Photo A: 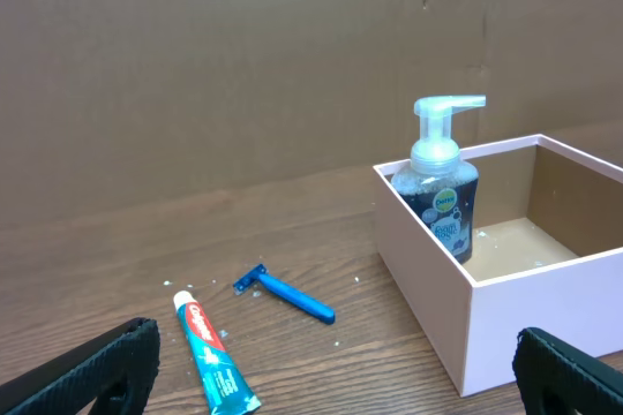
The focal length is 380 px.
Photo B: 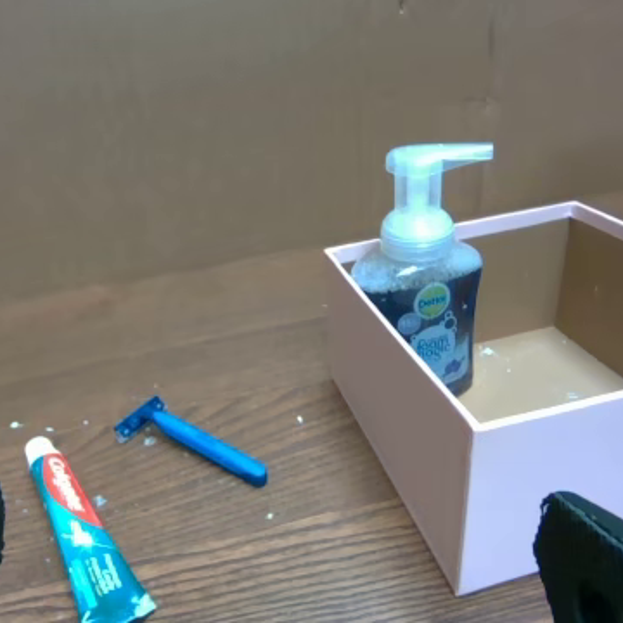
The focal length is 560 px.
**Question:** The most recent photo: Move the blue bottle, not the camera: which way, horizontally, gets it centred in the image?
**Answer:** Left

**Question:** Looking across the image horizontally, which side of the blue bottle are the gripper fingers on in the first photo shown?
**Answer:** Left

